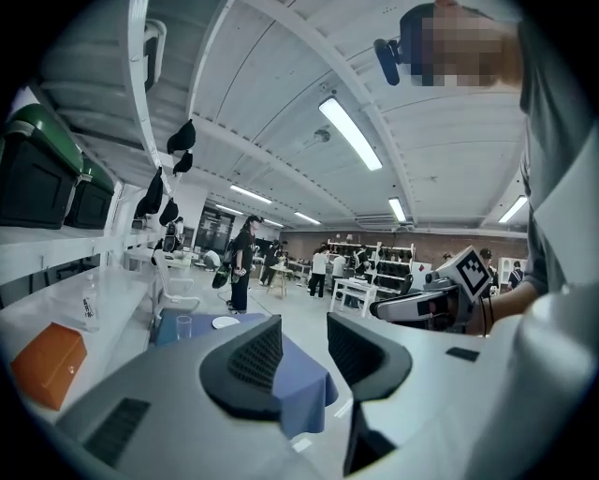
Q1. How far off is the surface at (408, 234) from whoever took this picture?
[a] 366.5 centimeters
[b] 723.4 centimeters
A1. [a] 366.5 centimeters

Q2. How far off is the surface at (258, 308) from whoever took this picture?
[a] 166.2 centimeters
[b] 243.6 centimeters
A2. [b] 243.6 centimeters

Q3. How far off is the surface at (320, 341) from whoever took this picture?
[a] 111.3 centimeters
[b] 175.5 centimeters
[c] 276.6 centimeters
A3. [b] 175.5 centimeters

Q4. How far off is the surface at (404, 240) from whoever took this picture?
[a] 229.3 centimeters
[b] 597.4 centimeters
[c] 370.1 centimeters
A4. [c] 370.1 centimeters

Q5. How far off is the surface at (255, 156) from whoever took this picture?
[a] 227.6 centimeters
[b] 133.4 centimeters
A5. [a] 227.6 centimeters

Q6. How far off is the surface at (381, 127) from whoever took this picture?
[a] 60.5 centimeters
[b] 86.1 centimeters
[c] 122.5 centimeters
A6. [c] 122.5 centimeters

